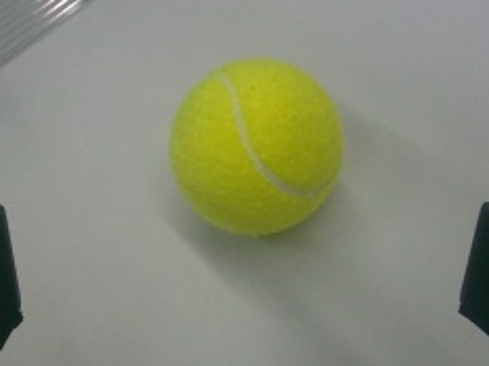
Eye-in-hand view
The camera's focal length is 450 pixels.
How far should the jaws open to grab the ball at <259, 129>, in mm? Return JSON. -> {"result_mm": 60}
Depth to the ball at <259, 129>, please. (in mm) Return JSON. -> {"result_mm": 145}
